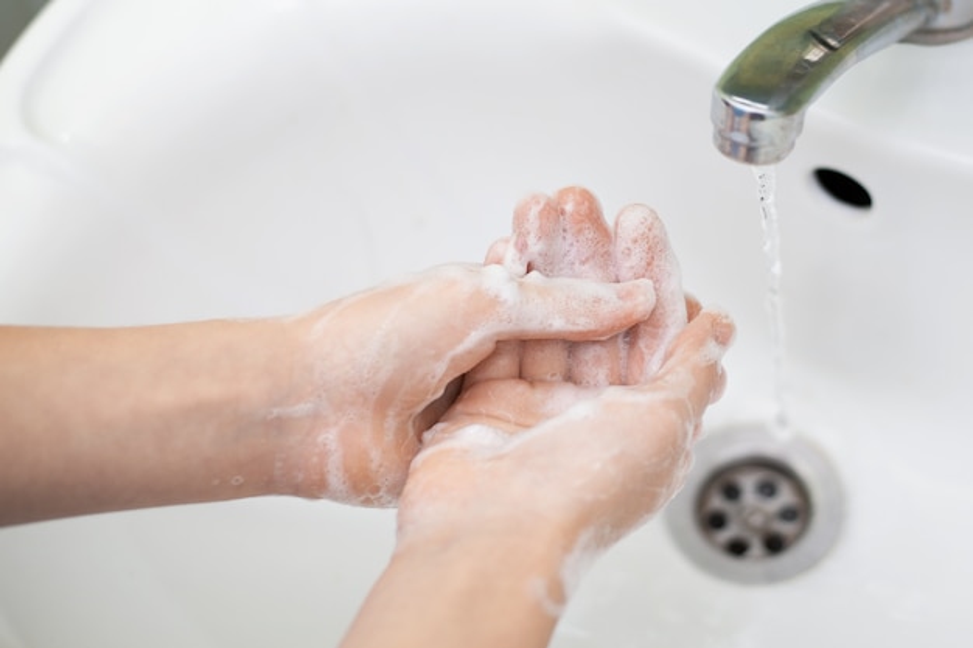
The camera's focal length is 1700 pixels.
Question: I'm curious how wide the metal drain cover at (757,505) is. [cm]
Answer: Around 6.5 centimetres, I'd say.

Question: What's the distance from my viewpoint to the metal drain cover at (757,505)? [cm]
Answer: The depth is 62.9 centimetres.

